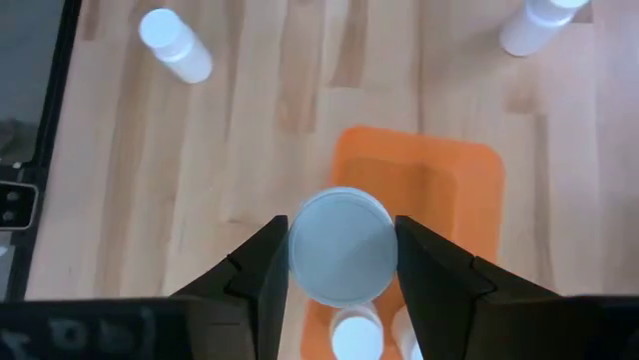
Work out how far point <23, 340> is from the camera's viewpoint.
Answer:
3.6 cm
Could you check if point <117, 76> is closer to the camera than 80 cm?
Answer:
yes
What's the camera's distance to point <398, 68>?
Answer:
32.2 cm
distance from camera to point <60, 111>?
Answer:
34.1 cm
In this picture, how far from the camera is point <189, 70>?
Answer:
31.2 cm
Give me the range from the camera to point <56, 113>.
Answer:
34.0 cm
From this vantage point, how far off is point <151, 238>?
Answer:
31.5 cm
